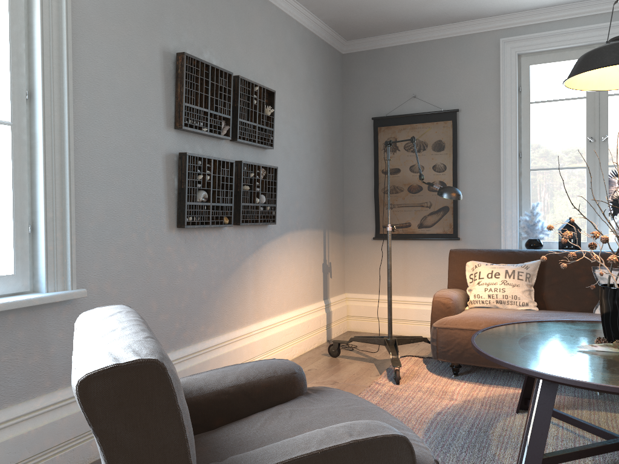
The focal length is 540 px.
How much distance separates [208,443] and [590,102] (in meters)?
4.01

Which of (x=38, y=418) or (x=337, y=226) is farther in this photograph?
(x=337, y=226)

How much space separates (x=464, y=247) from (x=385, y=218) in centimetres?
75

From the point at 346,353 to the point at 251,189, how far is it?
159 cm

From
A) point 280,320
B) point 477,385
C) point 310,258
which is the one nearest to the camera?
point 477,385

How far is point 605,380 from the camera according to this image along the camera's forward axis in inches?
73.9

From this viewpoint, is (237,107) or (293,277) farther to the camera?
(293,277)

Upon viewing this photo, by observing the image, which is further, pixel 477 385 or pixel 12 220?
pixel 477 385

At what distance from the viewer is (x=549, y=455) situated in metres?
2.16

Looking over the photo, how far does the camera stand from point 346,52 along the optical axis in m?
5.11

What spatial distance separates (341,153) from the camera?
201 inches

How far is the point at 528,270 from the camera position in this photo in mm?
3747

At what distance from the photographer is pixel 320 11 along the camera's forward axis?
14.1ft

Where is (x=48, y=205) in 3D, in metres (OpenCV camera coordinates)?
(-1.08, -0.09, 2.21)

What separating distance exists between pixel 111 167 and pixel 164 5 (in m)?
0.98

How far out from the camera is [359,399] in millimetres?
1838

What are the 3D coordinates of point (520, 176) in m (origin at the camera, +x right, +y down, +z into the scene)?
(1.78, -0.44, 4.52)

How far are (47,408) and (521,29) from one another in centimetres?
433

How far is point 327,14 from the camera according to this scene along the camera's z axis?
438cm

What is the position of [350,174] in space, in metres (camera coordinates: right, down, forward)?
(0.39, -0.52, 5.13)

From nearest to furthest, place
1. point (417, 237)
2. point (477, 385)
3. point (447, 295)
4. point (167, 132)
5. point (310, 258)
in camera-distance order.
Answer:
point (167, 132)
point (477, 385)
point (447, 295)
point (310, 258)
point (417, 237)

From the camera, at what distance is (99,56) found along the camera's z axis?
2474 millimetres

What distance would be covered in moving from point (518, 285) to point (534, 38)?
6.88 feet
